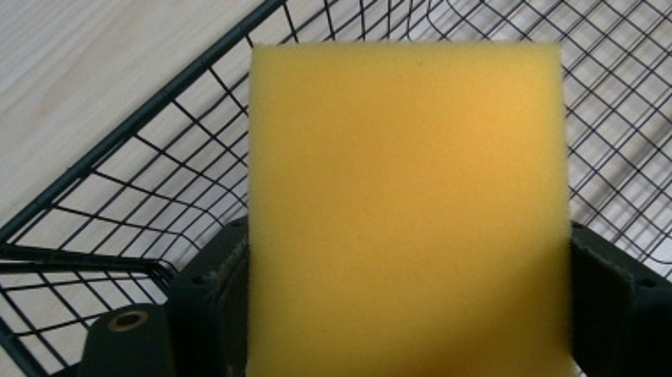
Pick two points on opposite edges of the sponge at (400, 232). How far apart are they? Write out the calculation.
Actual span ~ 6.6 cm
Edge pixels: (249, 232), (568, 232)
Apparent span = 568 - 249 = 319 px
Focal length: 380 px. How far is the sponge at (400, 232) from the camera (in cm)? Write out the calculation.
Distance = focal length * actual span / apparent span = 380 * 6.6 / 319 = 7.9 cm
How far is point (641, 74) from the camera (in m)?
0.17
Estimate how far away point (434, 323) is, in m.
0.08
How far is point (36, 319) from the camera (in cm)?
15.9
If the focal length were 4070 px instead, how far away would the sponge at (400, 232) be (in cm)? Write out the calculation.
Distance = focal length * actual span / apparent span = 4070 * 6.6 / 319 = 84.2 cm
